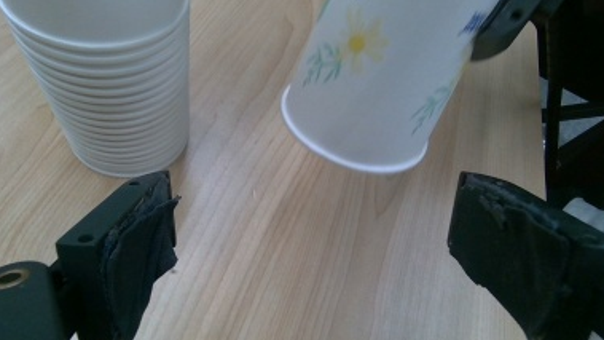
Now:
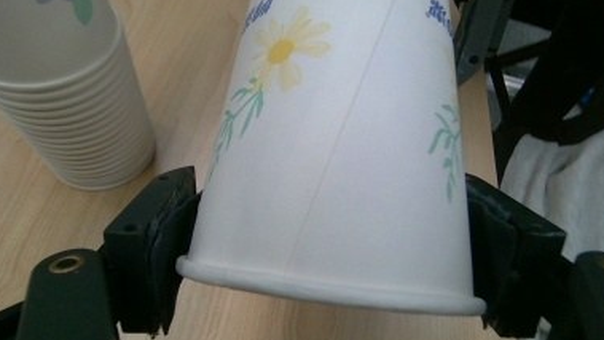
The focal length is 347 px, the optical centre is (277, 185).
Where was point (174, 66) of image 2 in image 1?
[221, 58]
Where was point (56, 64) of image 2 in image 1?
[110, 24]
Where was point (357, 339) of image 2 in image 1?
out of view
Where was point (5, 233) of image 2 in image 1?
[5, 207]
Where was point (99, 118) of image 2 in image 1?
[141, 98]
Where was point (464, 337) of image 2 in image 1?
out of view
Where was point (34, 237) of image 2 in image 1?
[36, 216]
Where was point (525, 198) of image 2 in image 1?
hidden
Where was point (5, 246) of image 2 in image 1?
[2, 222]
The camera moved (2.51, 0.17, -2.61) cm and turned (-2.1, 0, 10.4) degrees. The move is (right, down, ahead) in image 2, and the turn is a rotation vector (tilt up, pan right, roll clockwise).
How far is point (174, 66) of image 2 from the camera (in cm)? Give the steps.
In image 1: (221, 58)
Lens distortion: small
Corrected for the turn = (221, 58) rotated by (2.1, 0, -10.4) degrees = (197, 56)
Parallax in x = 197 - 174 = 23 px
Pixels from centre = 197 - 277 = -80 px
Depth = (focal length * move right - pixels from centre * move ahead) / parallax = (347 * 2.51 - (-80) * (-2.61)) / 23 = (870.97 - 208.8) / 23 = 662.17 / 23 = 28.8 cm
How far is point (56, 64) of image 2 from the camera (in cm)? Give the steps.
In image 1: (110, 24)
Lens distortion: small
Corrected for the turn = (110, 24) rotated by (2.1, 0, -10.4) degrees = (79, 42)
Parallax in x = 79 - 56 = 23 px
Pixels from centre = 79 - 277 = -198 px
Depth = (focal length * move right - pixels from centre * move ahead) / parallax = (347 * 2.51 - (-198) * (-2.61)) / 23 = (870.97 - 516.78) / 23 = 354.19 / 23 = 15.4 cm
